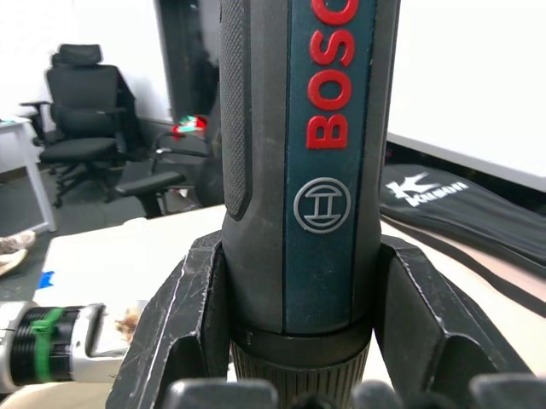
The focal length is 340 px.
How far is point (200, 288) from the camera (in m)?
0.064
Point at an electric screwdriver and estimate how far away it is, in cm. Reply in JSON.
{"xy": [305, 66], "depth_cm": 6.0}
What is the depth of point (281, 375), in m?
0.078
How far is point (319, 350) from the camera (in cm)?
7.6
